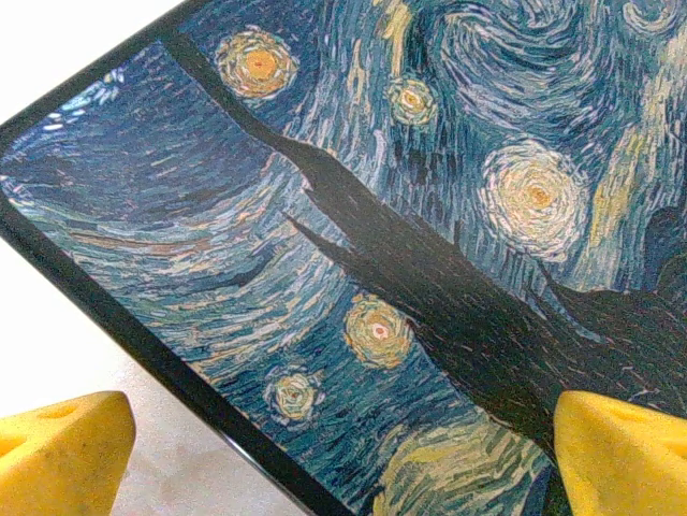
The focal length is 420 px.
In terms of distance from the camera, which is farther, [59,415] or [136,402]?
[136,402]

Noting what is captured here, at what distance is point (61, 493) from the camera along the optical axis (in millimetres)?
73

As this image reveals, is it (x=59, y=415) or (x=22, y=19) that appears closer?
(x=59, y=415)

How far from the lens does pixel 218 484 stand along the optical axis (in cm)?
14.8

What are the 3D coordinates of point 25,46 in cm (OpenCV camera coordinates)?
(-12.0, -8.2, 16.1)

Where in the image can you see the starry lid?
[376,215]

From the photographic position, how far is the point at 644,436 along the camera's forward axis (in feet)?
0.232

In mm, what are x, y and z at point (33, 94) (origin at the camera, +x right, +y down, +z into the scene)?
(-114, -63, 157)

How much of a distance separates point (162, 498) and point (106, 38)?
0.176 meters

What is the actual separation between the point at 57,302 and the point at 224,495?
0.090m

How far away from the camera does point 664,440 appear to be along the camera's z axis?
71 mm

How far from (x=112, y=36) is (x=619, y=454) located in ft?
0.693

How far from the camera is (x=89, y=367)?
0.477ft

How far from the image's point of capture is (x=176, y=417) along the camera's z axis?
0.489ft

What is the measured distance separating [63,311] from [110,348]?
0.021 meters

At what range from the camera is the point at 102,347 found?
0.147 metres

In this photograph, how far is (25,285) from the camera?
14.5cm
